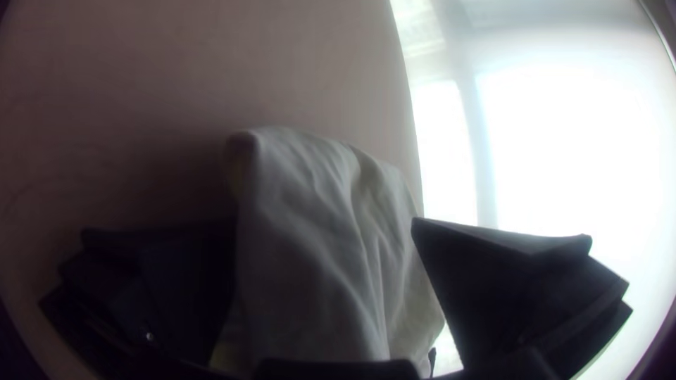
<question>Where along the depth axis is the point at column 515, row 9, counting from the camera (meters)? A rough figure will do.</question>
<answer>0.49 m.</answer>
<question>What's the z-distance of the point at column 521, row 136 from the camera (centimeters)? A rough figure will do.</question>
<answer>47 cm.</answer>
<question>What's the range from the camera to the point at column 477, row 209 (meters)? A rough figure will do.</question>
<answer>0.51 m.</answer>
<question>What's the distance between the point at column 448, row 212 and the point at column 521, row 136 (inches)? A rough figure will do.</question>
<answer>11 in.</answer>
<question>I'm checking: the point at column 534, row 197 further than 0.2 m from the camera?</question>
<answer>Yes.</answer>
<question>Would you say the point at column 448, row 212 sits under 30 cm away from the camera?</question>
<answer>No.</answer>
